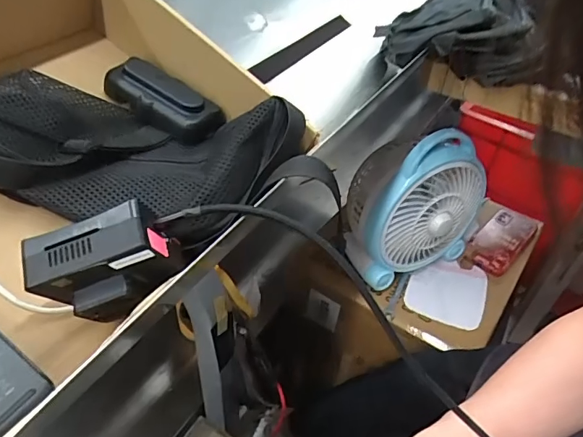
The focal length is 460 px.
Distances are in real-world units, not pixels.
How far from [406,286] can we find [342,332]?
139 mm

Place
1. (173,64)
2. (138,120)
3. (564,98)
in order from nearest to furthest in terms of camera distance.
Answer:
1. (138,120)
2. (173,64)
3. (564,98)

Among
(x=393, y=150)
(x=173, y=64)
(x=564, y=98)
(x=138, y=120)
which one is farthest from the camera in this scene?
(x=393, y=150)

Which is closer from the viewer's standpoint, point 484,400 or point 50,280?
point 50,280

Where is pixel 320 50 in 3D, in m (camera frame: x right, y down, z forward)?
(0.043, -0.244, 0.667)

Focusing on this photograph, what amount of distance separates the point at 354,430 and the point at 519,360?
1.407 ft

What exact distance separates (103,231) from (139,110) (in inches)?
7.03

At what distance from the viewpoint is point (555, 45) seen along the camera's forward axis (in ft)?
1.586

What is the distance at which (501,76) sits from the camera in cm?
49.8

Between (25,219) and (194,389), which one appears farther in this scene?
(194,389)

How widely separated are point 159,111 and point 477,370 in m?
0.457

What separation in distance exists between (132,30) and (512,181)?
3.250ft

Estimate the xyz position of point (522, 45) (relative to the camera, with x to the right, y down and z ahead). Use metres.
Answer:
(0.243, -0.181, 0.482)

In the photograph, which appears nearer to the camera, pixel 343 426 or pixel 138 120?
pixel 138 120

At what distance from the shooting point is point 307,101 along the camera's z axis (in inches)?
27.89

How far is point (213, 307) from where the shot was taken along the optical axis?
0.512 metres

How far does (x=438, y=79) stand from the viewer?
21.78 inches

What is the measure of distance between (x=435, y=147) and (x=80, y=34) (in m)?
0.446

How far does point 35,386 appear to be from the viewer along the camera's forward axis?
0.819 feet

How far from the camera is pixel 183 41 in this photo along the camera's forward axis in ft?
1.341

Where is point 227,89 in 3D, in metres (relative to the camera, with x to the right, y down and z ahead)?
(-0.065, -0.131, 0.466)

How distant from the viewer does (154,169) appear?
371 mm

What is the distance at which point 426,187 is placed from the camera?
652 millimetres
